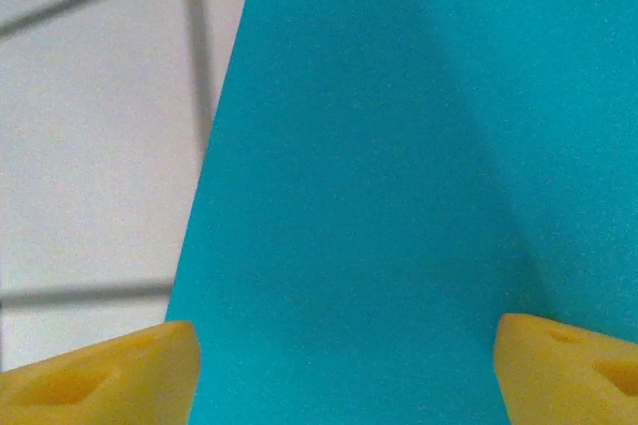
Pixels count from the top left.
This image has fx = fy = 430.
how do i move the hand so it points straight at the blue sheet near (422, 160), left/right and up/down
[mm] 19 mm right, 32 mm up
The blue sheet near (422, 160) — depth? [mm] 101 mm
